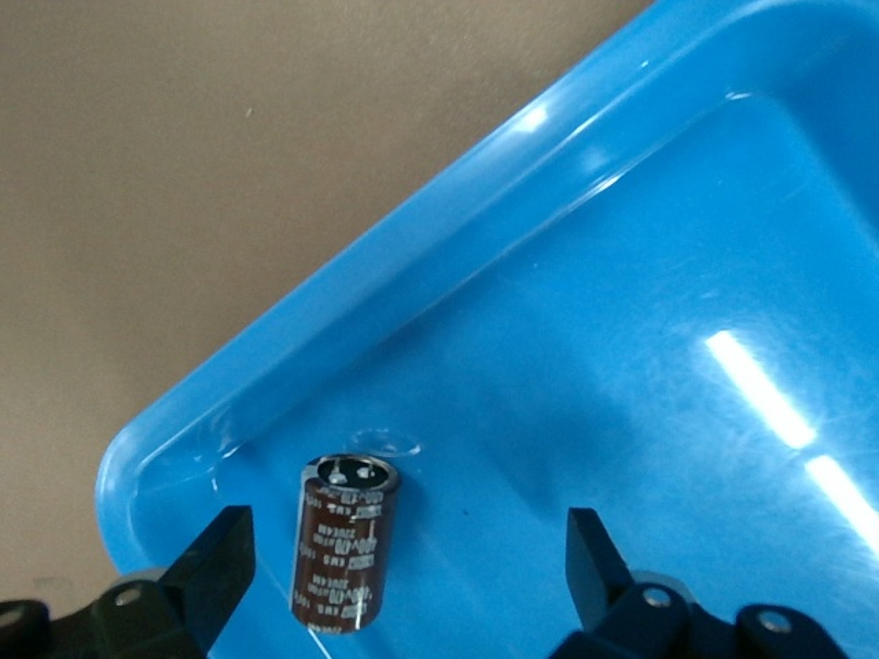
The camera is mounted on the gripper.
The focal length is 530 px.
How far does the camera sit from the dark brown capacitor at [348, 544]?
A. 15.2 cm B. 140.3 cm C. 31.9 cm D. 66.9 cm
A
